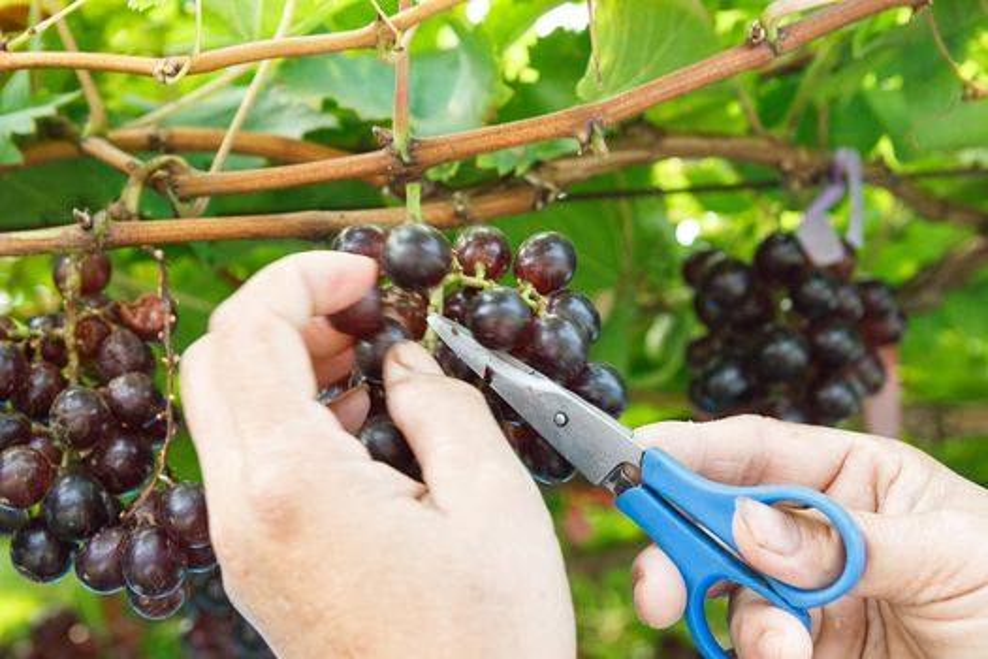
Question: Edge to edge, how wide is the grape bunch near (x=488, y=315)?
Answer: It's about 0.096 m across.

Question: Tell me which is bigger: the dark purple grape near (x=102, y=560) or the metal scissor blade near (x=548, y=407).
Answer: The metal scissor blade wins.

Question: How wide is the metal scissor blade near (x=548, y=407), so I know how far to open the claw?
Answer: Around 0.015 m across.

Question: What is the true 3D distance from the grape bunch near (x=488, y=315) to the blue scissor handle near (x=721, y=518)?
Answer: Just about 0.090 m.

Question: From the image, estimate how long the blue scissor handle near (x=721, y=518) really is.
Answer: Somewhere around 0.071 m.

